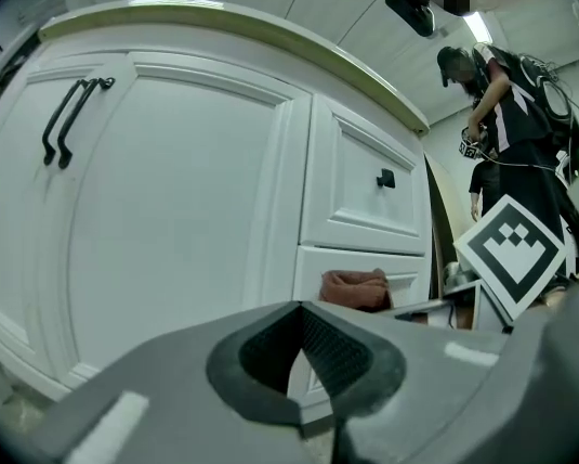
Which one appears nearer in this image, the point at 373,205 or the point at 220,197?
the point at 220,197

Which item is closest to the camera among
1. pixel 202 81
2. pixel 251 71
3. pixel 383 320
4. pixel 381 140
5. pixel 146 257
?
pixel 383 320

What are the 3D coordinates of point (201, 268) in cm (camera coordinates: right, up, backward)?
(-8.1, -3.5, -14.2)

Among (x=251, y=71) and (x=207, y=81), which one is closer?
(x=207, y=81)

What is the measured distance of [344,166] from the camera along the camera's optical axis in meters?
0.211

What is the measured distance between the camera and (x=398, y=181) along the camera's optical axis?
0.264 meters

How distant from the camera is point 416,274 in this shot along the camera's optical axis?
0.865 ft

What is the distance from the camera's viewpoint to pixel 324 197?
189 millimetres

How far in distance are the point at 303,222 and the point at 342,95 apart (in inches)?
9.77

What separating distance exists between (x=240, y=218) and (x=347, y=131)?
207mm

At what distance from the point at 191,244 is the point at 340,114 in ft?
0.873

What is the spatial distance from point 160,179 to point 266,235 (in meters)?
0.119

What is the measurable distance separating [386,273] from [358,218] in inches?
3.98

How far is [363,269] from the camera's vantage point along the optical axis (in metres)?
0.205

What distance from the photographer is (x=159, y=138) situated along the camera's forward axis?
0.128m

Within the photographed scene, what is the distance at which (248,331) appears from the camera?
7.2 centimetres

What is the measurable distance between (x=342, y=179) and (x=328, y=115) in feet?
0.330

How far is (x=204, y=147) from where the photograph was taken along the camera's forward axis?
14.6 cm

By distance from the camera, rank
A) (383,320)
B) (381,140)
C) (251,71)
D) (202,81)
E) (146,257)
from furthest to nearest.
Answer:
(381,140), (251,71), (202,81), (146,257), (383,320)

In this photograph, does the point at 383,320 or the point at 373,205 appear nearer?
the point at 383,320

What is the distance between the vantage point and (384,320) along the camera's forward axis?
7.6 cm

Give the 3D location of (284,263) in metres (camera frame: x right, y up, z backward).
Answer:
(-0.006, -0.033, -0.168)

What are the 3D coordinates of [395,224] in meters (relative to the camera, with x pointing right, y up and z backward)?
(0.179, 0.010, -0.246)
